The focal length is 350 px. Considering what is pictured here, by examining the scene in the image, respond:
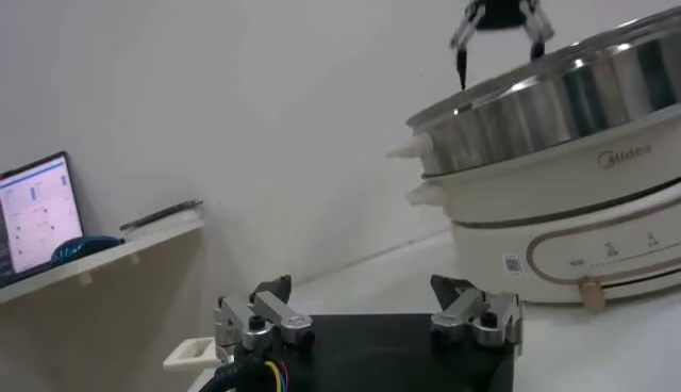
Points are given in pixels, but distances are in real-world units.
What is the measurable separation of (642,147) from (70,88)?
3.297 feet

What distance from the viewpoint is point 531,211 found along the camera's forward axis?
0.32 meters

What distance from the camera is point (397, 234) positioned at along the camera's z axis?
0.76 m

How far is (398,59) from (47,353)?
1.07 metres

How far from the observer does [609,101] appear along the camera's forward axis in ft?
0.90

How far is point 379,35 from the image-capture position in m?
0.71

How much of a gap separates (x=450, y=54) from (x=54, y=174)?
93.4cm

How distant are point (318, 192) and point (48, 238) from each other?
0.64 metres

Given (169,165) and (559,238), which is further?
(169,165)

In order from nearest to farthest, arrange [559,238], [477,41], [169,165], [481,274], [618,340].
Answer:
[618,340] < [559,238] < [481,274] < [477,41] < [169,165]

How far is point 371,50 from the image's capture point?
71.5cm

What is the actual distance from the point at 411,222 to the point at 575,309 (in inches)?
17.11

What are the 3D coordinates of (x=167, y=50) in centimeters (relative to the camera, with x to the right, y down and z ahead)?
(-38.0, -31.9, 74.5)

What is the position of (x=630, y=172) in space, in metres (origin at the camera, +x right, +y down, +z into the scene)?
(0.234, -0.022, 0.283)

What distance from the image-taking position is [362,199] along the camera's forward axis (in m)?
0.75

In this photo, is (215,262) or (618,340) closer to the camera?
(618,340)

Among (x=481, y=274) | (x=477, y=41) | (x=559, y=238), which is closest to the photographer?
(x=559, y=238)

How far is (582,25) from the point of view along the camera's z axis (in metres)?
0.68

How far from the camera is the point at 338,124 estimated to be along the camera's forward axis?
73.7 cm

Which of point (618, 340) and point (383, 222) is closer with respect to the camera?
point (618, 340)

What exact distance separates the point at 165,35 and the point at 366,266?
65.0 cm

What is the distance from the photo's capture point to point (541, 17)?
1.502ft

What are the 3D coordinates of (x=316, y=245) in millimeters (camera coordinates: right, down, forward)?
(-61, 102, 772)
